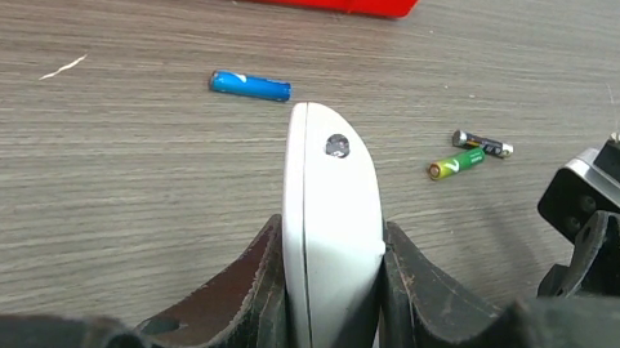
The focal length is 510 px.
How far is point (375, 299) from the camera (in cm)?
10.7
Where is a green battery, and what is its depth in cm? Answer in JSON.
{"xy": [469, 157], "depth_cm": 30.8}
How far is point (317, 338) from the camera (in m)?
0.103
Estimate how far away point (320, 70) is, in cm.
30.9
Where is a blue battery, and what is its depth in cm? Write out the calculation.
Location: (232, 83)
Opposite edges: (211, 79), (291, 92)
Size in the image = √((291 - 211)² + (92 - 79)²) = 81 px
True size ≈ 4.3 cm
Distance = focal length × true size / size in the image = 510 × 4.3 / 81 = 27.1 cm
